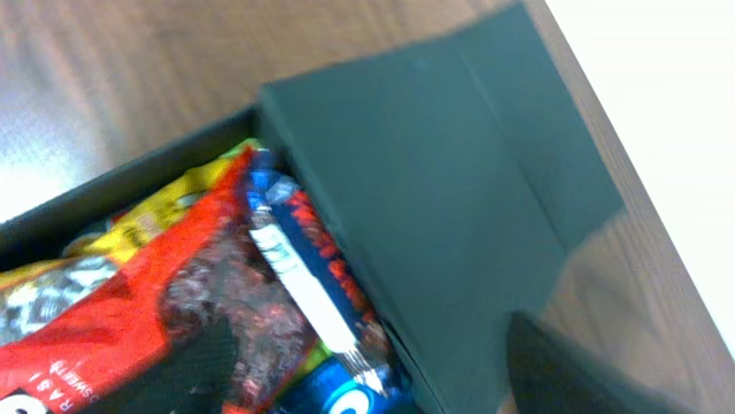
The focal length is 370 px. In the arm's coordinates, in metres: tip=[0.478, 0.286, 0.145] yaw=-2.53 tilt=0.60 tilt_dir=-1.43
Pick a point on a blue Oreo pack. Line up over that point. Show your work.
Blue Oreo pack: pixel (312, 391)
Where the gripper would land: (316, 302)
Gap right in the image ~ 0.003 m
Gap up in the image ~ -0.045 m
Image right, in the arm's axes = (cos(yaw), sin(yaw)) = (cos(-2.53), sin(-2.53)) = (-0.819, -0.574)
Image up, in the arm's axes = (-sin(yaw), cos(yaw)) = (0.574, -0.819)
Move = gap right * image right + gap up * image up = 0.003 * (-0.819, -0.574) + (-0.045) * (0.574, -0.819) = (-0.028, 0.035) m
Target = tip + move = (0.478, 0.286) + (-0.028, 0.035) = (0.450, 0.321) m
Distance to move = sqrt((-0.028)**2 + 0.035**2) = 0.045 m
Lined up before the move (within 0.02 m)? 0.045 >= 0.02, so no
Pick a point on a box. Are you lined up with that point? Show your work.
Box: pixel (430, 136)
Where the gripper would land: (316, 302)
Gap right in the image ~ 0.071 m
Gap up in the image ~ 0.088 m
Image right, in the arm's axes = (cos(yaw), sin(yaw)) = (cos(-2.53), sin(-2.53)) = (-0.819, -0.574)
Image up, in the arm's axes = (-sin(yaw), cos(yaw)) = (0.574, -0.819)
Move = gap right * image right + gap up * image up = 0.071 * (-0.819, -0.574) + 0.088 * (0.574, -0.819) = (-0.008, -0.113) m
Target = tip + move = (0.478, 0.286) + (-0.008, -0.113) = (0.470, 0.173) m
Distance to move = sqrt((-0.008)**2 + (-0.113)**2) = 0.113 m
Lined up (within 0.02 m)? 0.113 >= 0.02, so no
